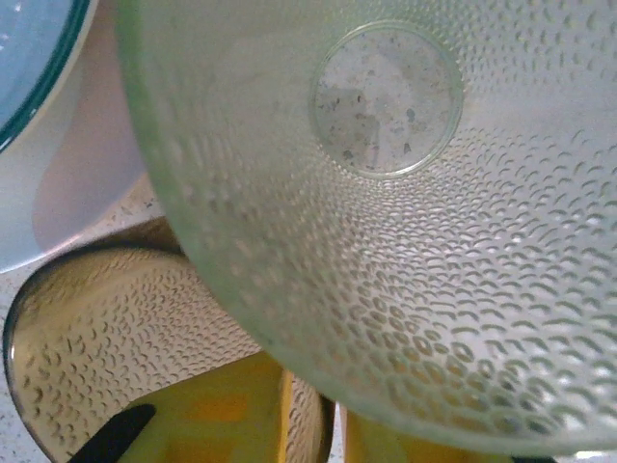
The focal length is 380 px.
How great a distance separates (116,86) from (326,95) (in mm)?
73

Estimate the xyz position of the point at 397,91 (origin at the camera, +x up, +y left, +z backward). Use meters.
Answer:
(0.051, -0.032, -0.136)

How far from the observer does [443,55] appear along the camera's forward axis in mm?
132

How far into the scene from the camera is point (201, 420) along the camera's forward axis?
64 mm

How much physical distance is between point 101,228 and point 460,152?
0.468ft

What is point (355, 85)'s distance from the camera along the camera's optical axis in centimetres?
13.5

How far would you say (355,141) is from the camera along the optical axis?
0.141 metres

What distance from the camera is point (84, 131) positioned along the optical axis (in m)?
0.122

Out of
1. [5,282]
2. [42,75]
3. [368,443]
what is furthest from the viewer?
[5,282]

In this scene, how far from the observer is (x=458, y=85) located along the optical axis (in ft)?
0.441

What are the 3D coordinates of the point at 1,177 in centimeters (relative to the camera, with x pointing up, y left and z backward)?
(1.8, 10.4, -12.6)

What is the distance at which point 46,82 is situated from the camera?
0.094 metres

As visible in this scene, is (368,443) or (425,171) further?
(425,171)

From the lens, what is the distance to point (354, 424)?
6.5 centimetres

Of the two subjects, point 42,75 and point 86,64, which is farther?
point 86,64

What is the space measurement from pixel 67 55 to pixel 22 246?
2.86 inches

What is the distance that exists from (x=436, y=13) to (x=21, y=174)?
0.497 ft
